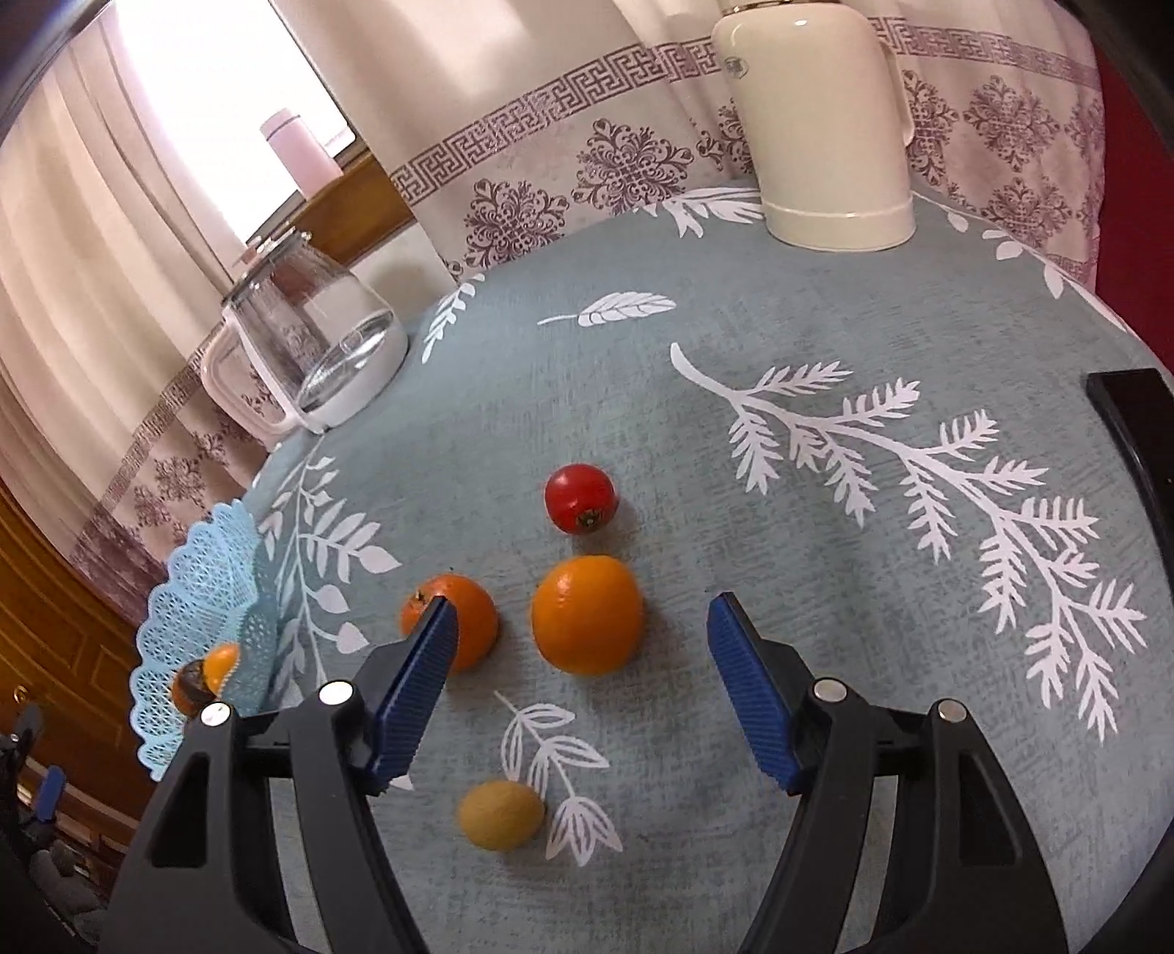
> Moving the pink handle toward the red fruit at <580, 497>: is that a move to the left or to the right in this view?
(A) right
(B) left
A
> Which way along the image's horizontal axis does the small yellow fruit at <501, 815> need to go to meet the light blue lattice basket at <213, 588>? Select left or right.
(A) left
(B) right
A
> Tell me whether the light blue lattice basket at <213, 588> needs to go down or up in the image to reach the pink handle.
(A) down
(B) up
B
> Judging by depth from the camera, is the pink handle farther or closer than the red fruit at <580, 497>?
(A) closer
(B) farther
B
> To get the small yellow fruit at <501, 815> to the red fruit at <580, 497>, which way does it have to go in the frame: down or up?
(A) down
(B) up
B
